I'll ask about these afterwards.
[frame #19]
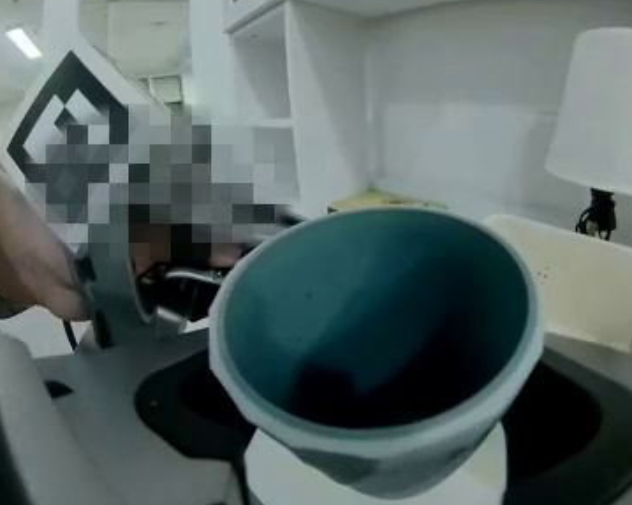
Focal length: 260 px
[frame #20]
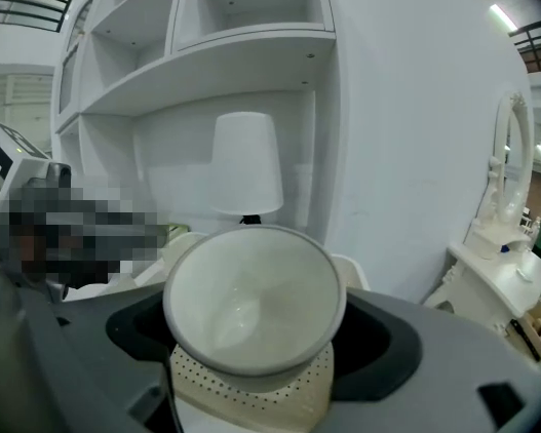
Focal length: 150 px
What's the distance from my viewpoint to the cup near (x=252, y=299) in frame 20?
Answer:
roughly 10.6 cm
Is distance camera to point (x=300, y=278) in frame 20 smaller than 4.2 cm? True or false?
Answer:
false
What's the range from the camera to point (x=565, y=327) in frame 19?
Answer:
roughly 26.3 cm
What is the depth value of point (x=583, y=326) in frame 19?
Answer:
roughly 24.1 cm
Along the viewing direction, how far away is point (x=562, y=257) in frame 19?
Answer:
roughly 24.1 cm
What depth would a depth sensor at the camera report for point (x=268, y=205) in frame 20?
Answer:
roughly 27.2 cm
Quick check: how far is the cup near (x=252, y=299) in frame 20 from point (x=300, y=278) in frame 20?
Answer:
roughly 3.9 cm
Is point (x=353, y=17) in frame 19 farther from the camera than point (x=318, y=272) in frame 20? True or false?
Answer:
true
